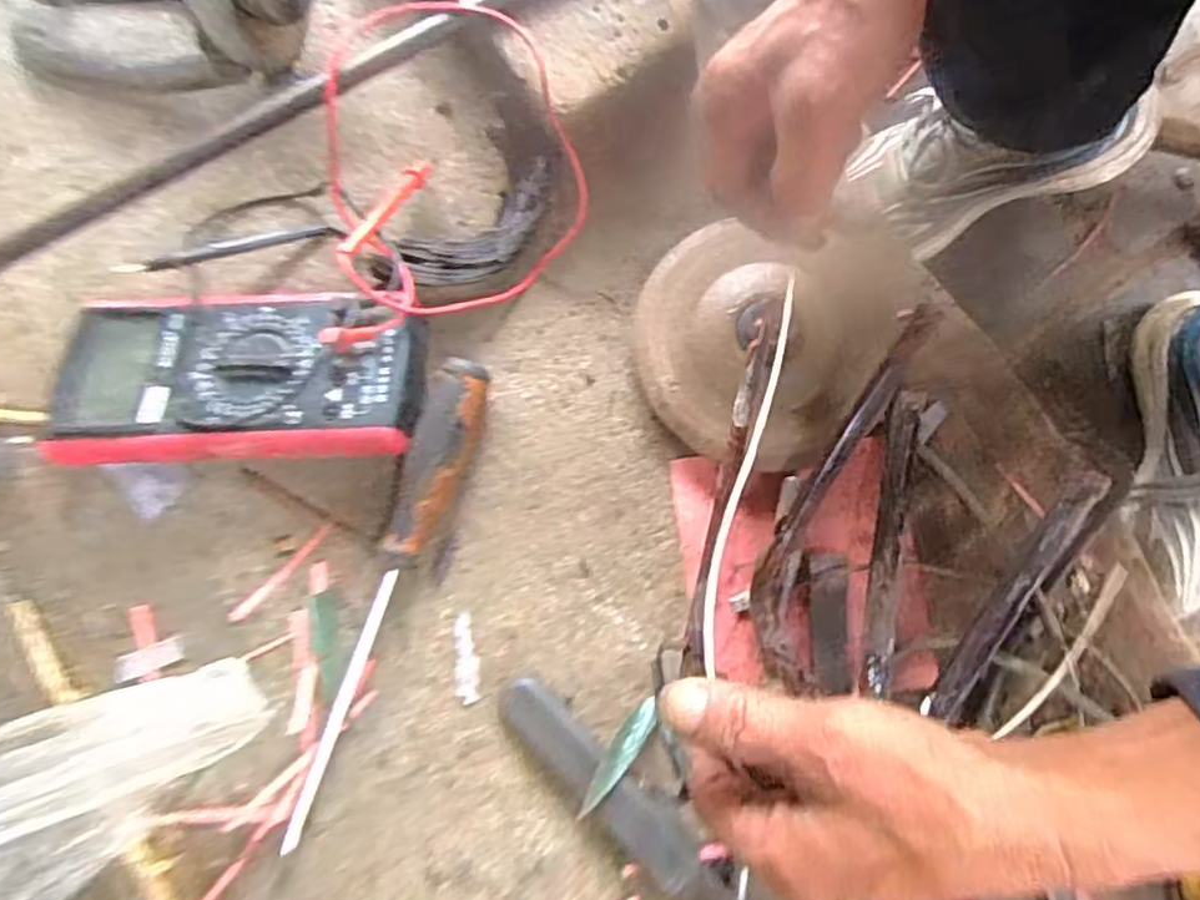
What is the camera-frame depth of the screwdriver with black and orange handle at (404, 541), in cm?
38.9
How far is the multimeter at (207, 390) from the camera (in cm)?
41.2
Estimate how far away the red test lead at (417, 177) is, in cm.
42.3
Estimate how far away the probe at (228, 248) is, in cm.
43.1
